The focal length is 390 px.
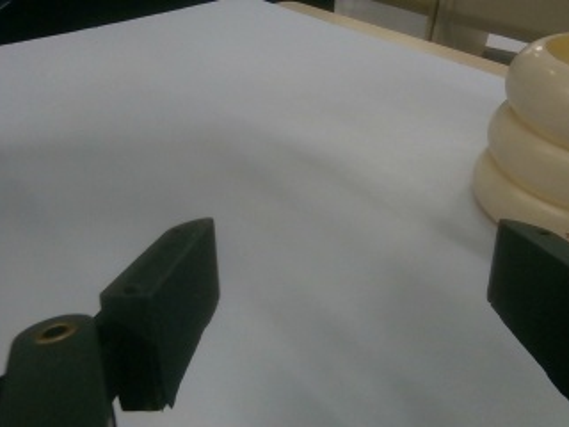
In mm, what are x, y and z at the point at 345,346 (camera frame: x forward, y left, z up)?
(183, -30, -63)

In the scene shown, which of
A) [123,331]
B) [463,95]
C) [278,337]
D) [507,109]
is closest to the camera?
[123,331]

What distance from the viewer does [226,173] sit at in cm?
28.5

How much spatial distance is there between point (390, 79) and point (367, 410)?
33.3cm

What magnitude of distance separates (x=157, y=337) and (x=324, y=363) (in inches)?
4.98

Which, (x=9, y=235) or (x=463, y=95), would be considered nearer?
(x=9, y=235)

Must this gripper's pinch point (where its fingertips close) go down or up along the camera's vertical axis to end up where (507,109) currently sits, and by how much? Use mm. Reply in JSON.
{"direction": "up", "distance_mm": 67}

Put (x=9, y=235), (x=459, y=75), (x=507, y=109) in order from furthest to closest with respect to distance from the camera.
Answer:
(x=459, y=75)
(x=9, y=235)
(x=507, y=109)

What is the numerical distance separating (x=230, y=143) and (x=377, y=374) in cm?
21.0

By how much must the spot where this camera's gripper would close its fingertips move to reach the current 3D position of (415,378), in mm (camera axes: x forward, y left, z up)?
(58, -40, -68)

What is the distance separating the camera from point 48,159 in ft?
1.000

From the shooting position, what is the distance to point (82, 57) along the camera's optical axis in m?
0.444

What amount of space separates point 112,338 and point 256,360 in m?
0.123

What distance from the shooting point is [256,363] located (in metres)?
0.179

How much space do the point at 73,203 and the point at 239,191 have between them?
10.8cm

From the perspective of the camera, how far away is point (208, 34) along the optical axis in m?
0.494

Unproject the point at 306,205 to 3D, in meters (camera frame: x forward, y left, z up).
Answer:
(0.257, -0.015, 0.005)

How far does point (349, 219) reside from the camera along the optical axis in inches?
9.68

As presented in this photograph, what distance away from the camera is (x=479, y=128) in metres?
0.321

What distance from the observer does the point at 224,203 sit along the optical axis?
26.1 cm

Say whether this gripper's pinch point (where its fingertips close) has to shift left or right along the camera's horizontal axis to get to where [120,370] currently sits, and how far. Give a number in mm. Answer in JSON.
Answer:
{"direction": "left", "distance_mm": 47}

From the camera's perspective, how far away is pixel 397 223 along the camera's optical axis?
241 millimetres

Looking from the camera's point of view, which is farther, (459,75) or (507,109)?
(459,75)

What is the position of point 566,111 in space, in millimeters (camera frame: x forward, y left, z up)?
(169, -132, 48)

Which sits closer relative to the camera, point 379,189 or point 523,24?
point 379,189

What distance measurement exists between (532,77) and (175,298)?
203mm

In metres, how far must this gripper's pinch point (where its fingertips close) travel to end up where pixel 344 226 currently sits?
0.131
